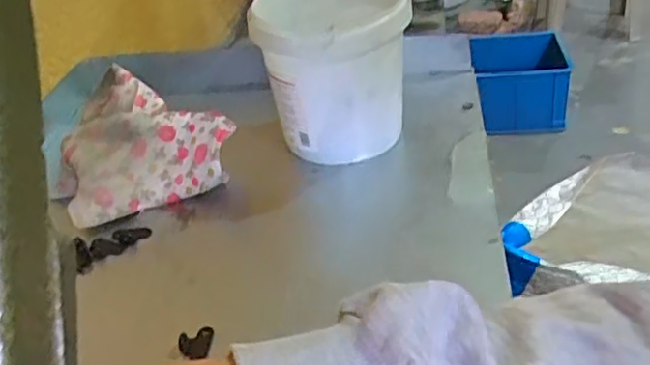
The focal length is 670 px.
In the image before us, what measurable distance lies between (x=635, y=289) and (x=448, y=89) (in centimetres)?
35.7

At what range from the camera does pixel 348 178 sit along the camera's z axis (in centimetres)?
53.0

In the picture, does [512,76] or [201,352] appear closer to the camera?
[201,352]

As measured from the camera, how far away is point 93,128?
1.727 feet

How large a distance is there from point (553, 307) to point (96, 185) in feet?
1.111

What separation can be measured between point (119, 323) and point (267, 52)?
218 millimetres

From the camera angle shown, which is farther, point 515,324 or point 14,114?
point 515,324

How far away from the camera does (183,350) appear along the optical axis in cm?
40.1

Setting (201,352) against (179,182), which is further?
(179,182)

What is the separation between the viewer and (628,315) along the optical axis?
0.306 metres

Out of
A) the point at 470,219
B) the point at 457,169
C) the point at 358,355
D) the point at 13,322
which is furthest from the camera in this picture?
the point at 457,169

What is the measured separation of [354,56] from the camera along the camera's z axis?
47.7 cm

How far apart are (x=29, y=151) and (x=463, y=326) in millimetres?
198

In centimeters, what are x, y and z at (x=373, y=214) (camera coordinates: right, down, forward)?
(3.6, 2.3, 48.8)

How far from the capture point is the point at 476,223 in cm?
46.6

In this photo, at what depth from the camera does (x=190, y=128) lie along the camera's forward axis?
52.8 centimetres

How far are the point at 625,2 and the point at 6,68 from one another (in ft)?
9.116

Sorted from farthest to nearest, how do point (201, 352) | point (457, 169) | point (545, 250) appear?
1. point (545, 250)
2. point (457, 169)
3. point (201, 352)

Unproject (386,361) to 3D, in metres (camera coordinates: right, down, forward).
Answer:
(0.024, 0.069, 0.259)

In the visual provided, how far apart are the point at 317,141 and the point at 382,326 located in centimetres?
28.0

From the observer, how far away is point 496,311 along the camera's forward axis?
0.308 metres

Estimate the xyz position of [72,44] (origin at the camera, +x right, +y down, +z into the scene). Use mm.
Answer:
(-656, -358, 1733)

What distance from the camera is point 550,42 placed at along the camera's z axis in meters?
2.177
